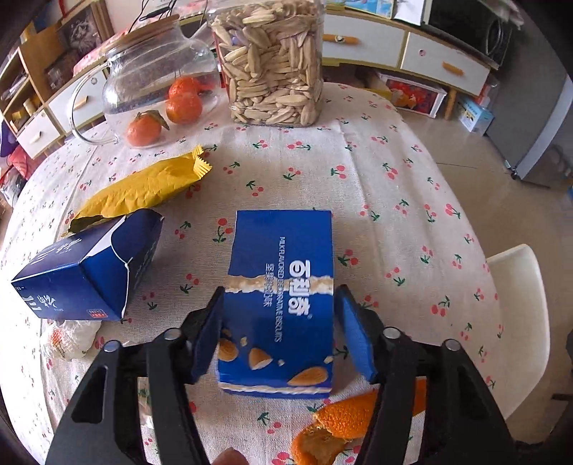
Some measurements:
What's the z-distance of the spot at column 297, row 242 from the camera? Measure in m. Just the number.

0.115

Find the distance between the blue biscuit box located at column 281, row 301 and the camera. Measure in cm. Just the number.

10.1

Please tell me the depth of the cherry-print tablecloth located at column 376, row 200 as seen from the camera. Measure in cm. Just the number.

14.8

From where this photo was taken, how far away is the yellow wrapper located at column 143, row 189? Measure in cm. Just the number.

11.7

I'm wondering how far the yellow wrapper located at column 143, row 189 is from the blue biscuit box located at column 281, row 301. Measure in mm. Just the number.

107

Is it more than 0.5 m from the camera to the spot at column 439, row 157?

yes

